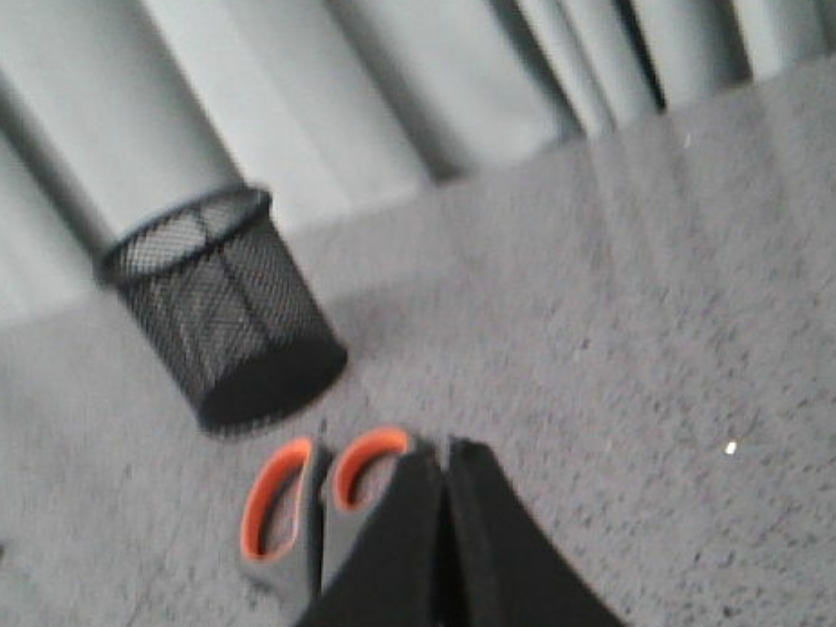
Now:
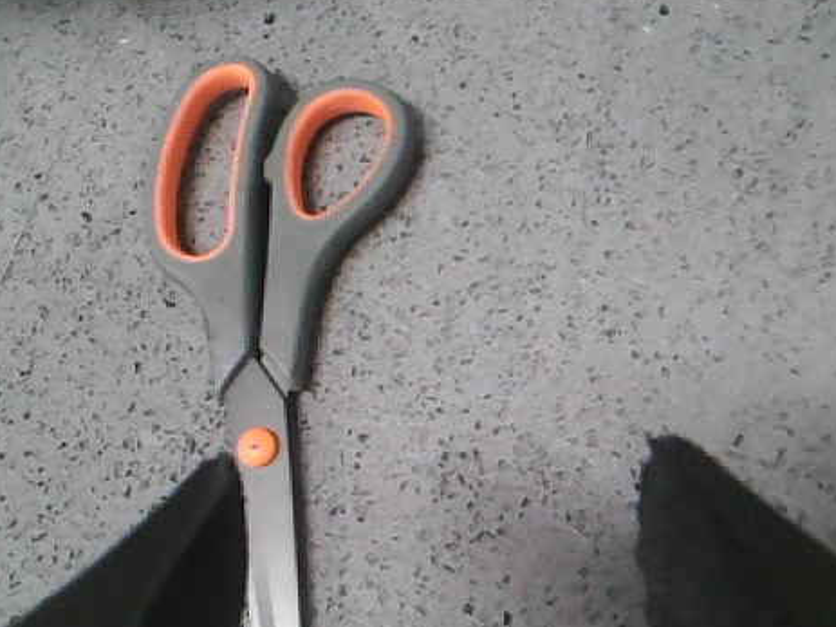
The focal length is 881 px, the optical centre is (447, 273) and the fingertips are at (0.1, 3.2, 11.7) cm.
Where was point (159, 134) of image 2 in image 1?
[245, 496]
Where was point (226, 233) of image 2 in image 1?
[293, 533]
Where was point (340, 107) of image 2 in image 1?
[374, 447]
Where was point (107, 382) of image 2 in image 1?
out of view
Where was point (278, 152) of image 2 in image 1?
[330, 478]
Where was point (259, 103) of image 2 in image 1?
[314, 457]
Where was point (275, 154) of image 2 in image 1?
[327, 481]
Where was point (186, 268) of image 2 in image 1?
[265, 567]
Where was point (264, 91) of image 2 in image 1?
[318, 450]
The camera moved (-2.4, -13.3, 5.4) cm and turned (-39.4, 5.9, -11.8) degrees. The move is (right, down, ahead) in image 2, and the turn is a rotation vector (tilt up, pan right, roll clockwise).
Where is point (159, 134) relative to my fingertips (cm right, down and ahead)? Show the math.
Match in image 1: (245, 496)
Lens distortion: small
Corrected for the turn = (245, 496) rotated by (39.4, -5.9, 11.8) degrees = (143, -207)
Disparity in y = -207 - 134 = -341 px
Pixels from centre = -207 - 273 = -480 px
Depth = (focal length * move down - pixels from centre * move ahead) / disparity = (881 * (-13.3) - (-480) * 5.4) / (-341) = (-11717.3 - (-2592)) / (-341) = -9125.3 / (-341) = 26.8 cm
Right of the camera = (x - centre x) * depth / focal length = (159 - 447) * 26.8 / 881 = -8.8 cm
Down from the camera = (y - centre y) * depth / focal length = (134 - 273) * 26.8 / 881 = -4.2 cm
Offset = (right, down, depth) - fingertips = (-8.8, -4.2, 26.8) - (0.1, 3.2, 11.7) = (-8.9, -7.4, 15.1) cm
Would the fingertips close on that exact spot? no
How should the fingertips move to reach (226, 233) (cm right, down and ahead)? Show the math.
Match in image 1: (293, 533)
Lens distortion: small
Corrected for the turn = (293, 533) rotated by (39.4, -5.9, 11.8) degrees = (197, -151)
Disparity in y = -151 - 233 = -384 px
Pixels from centre = -151 - 273 = -424 px
Depth = (focal length * move down - pixels from centre * move ahead) / disparity = (881 * (-13.3) - (-424) * 5.4) / (-384) = (-11717.3 - (-2289.6)) / (-384) = -9427.7 / (-384) = 24.6 cm
Right of the camera = (x - centre x) * depth / focal length = (226 - 447) * 24.6 / 881 = -6.2 cm
Down from the camera = (y - centre y) * depth / focal length = (233 - 273) * 24.6 / 881 = -1.1 cm
Offset = (right, down, depth) - fingertips = (-6.2, -1.1, 24.6) - (0.1, 3.2, 11.7) = (-6.3, -4.3, 12.9) cm
Would the fingertips close on that exact spot? no
